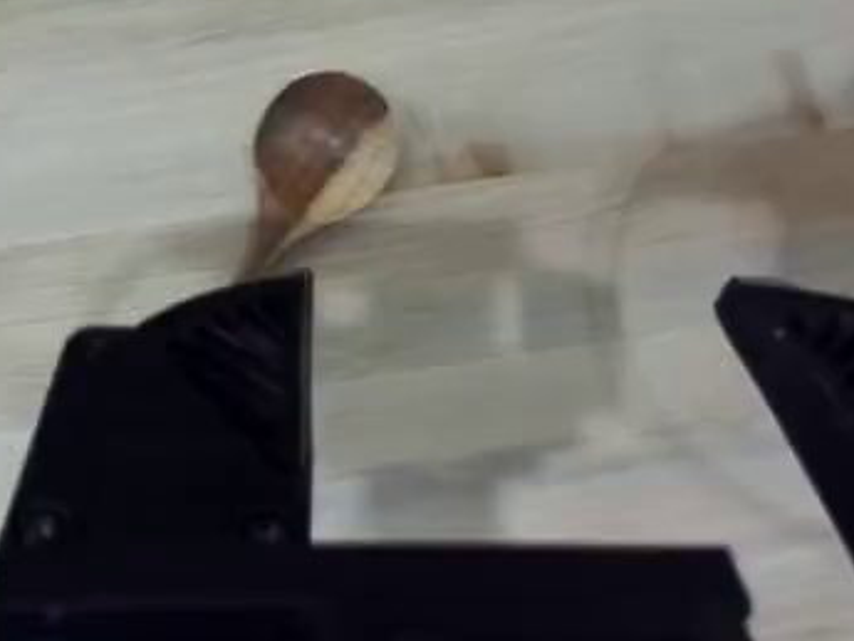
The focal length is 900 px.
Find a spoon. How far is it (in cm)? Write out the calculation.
Location: (327, 152)
Endpoints: (255, 171), (385, 186)
Size in the image = sqrt((385 - 255)^2 + (186 - 171)^2) = 131 px
True size: about 6.6 cm
Distance from the camera = focal length * true size / size in the image = 900 * 6.6 / 131 = 45.3 cm
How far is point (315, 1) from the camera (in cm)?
47.6
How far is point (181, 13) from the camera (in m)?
0.475
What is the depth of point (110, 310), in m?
0.463
